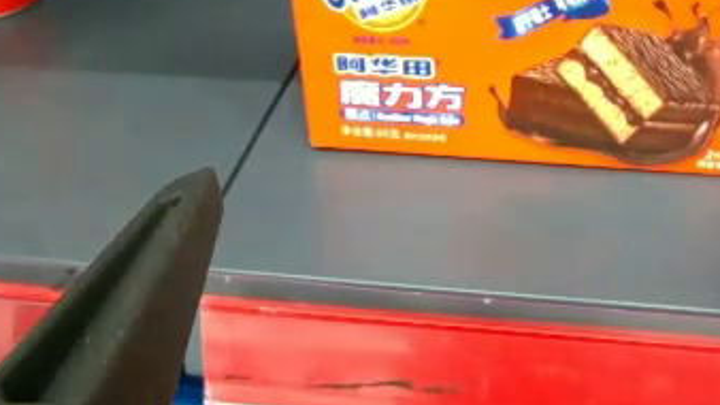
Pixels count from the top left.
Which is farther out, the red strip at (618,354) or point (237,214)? point (237,214)
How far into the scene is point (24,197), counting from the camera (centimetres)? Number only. 28.0
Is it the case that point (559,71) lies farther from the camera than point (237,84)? Nope.
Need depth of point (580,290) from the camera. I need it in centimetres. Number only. 21.5
